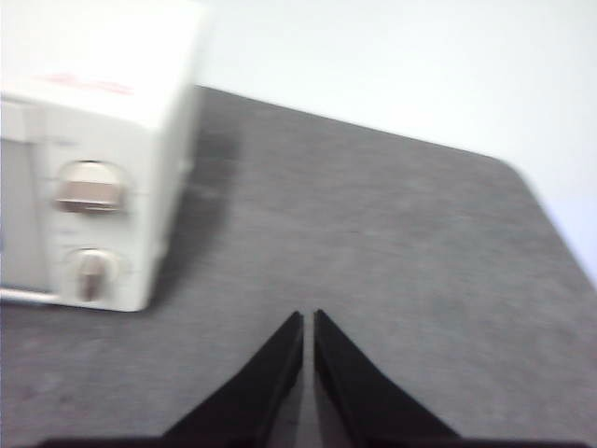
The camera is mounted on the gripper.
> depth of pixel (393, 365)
Roughly 40.9 cm
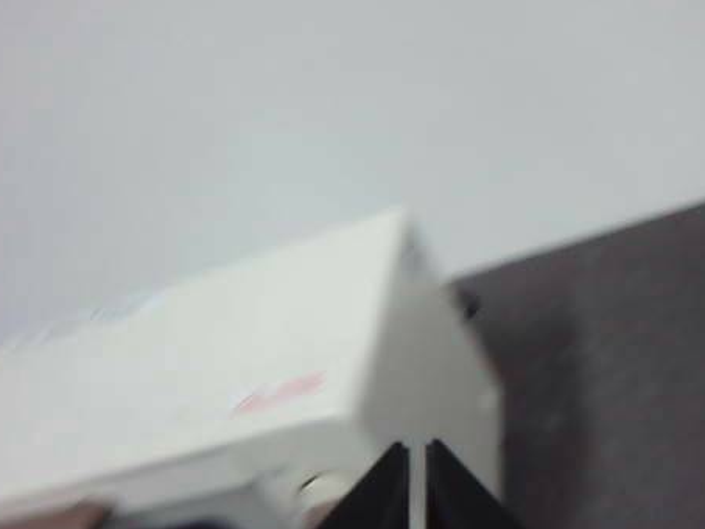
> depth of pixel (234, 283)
Roughly 48.3 cm
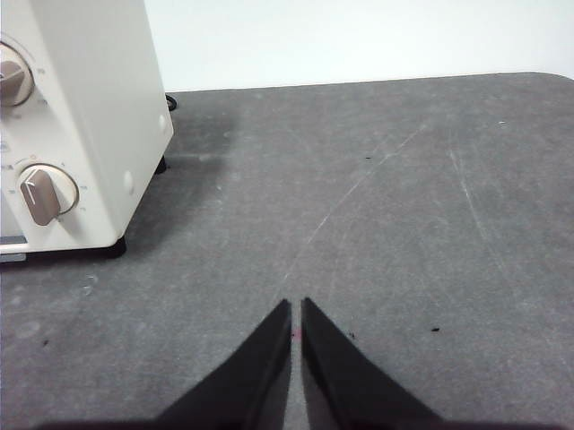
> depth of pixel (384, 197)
Roughly 38.8 cm
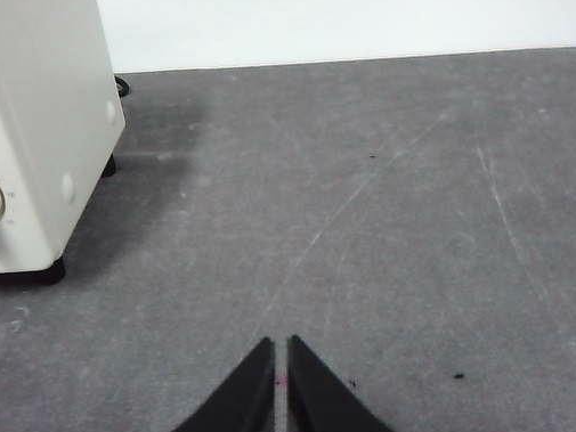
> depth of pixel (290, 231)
Roughly 36.7 cm
